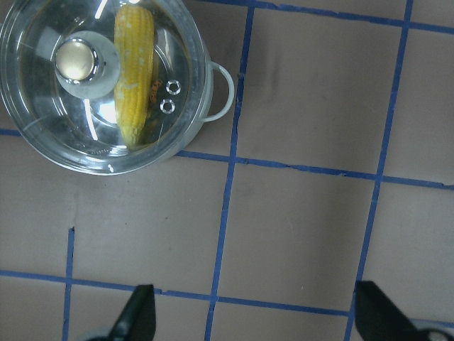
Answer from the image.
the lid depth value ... 34 centimeters.
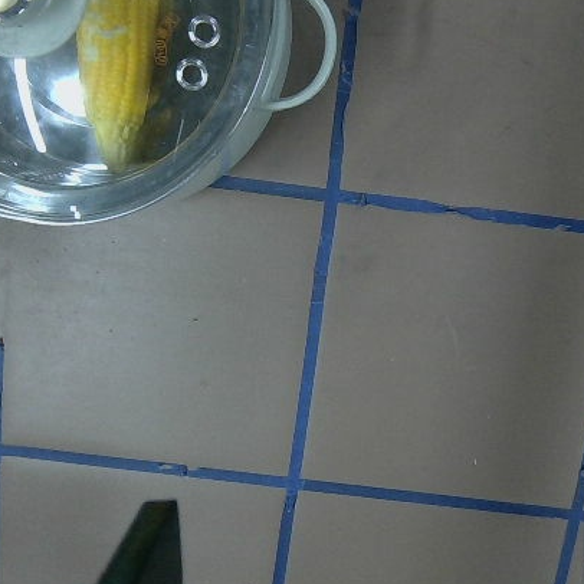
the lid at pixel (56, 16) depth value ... 32 centimeters.
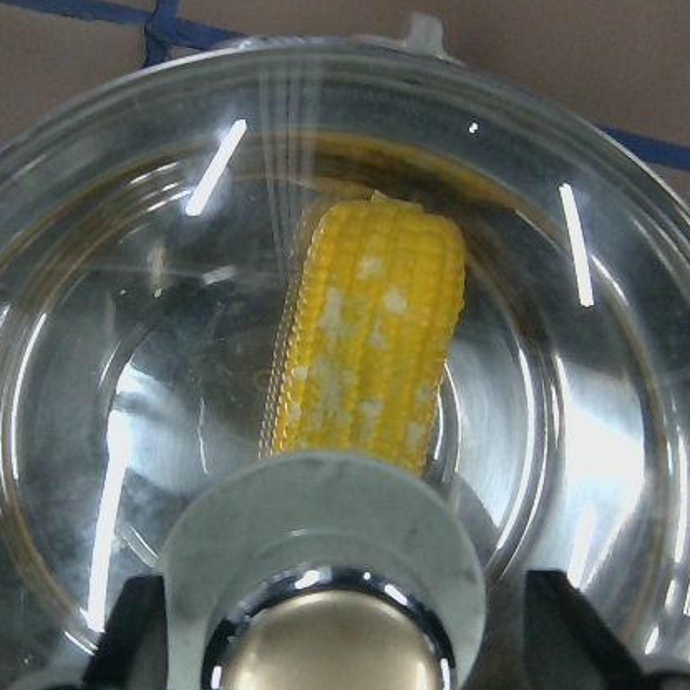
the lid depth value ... 26 centimeters.
